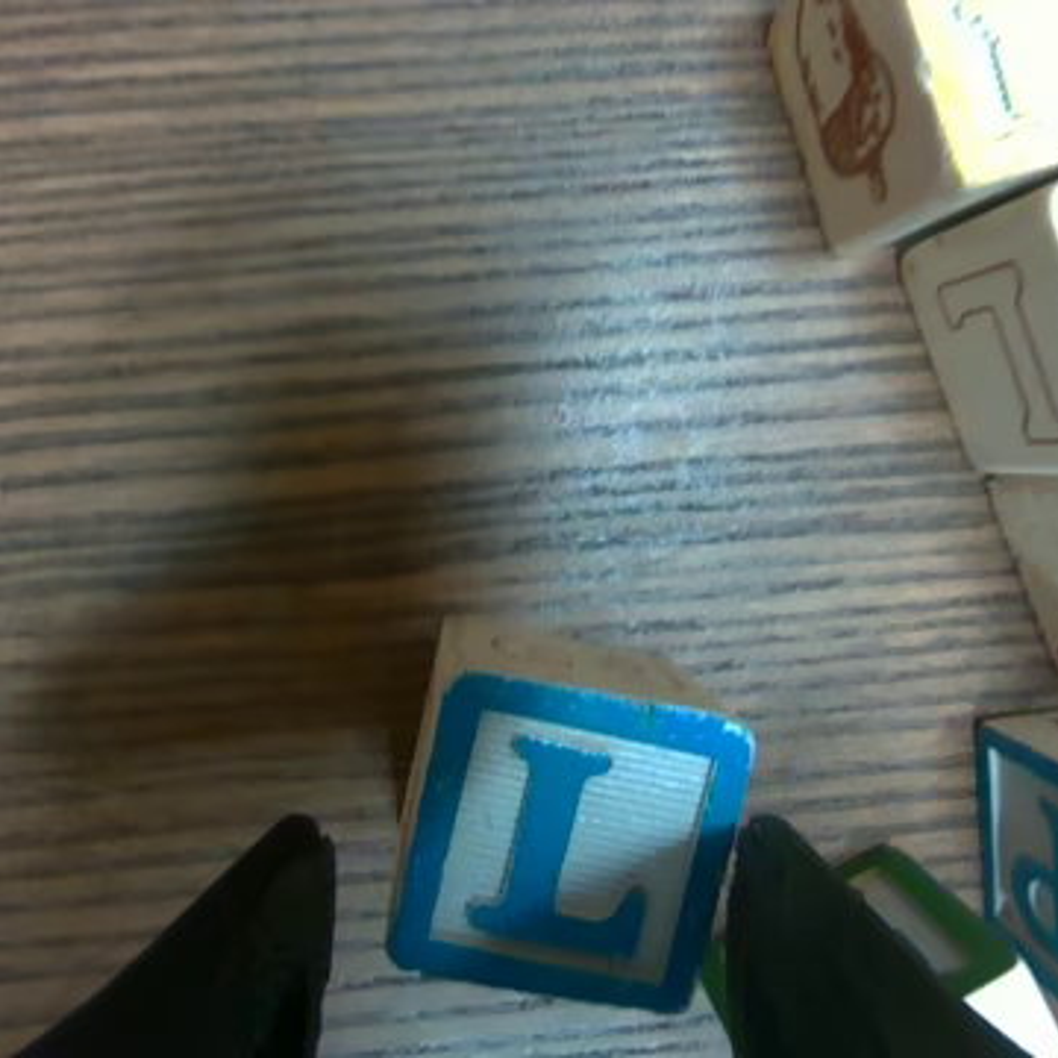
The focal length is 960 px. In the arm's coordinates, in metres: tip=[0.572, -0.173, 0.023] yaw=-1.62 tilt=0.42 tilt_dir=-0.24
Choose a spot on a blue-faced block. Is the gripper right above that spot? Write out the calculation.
Blue-faced block: pixel (583, 777)
Spot straight below the gripper: (507, 869)
Offset right in the image ≈ 0.006 m
Offset up in the image ≈ 0.011 m
Image right, in the arm's axes = (cos(yaw), sin(yaw)) = (cos(-1.62), sin(-1.62)) = (-0.049, -0.999)
Image up, in the arm's axes = (-sin(yaw), cos(yaw)) = (0.999, -0.049)
Move = offset right × image right + offset up × image up = 0.006 × (-0.049, -0.999) + 0.011 × (0.999, -0.049) = (0.011, -0.007) m
New position = tip + move = (0.572, -0.173) + (0.011, -0.007) = (0.583, -0.180) m
Distance to move = √(0.011² + (-0.007)²) = 0.013 m
Lined up (within 0.02 m)? 0.013 < 0.02, so yes
